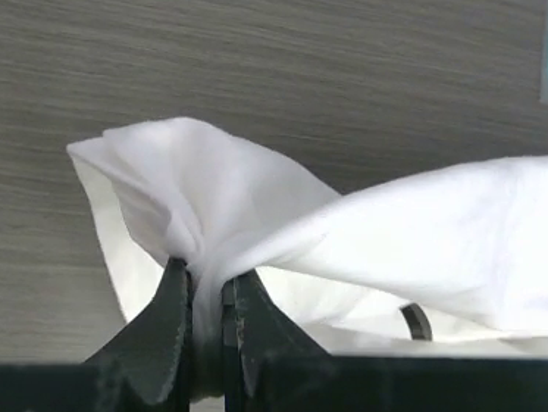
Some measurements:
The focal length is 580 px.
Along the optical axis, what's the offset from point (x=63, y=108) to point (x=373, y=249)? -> -190 mm
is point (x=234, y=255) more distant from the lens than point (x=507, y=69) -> no
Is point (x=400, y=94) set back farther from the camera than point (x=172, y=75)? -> yes
